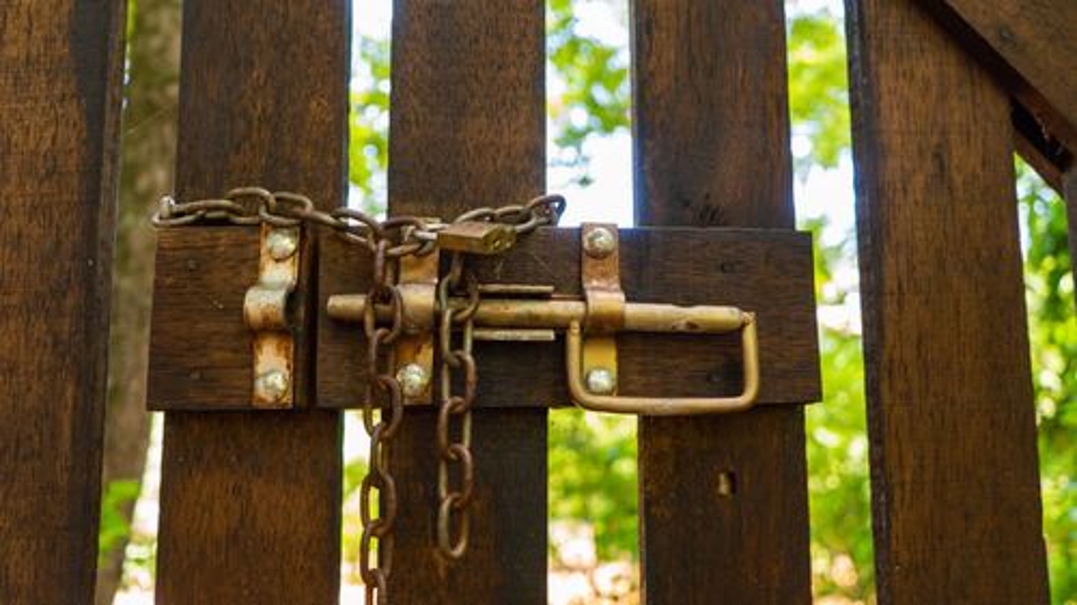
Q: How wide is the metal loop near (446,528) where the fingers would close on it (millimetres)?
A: Approx. 18 millimetres
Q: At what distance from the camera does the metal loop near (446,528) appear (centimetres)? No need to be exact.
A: Approx. 72 centimetres
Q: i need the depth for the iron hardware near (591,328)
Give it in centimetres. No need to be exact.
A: Approx. 80 centimetres
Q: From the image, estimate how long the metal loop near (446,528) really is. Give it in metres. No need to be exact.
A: Approx. 0.03 metres
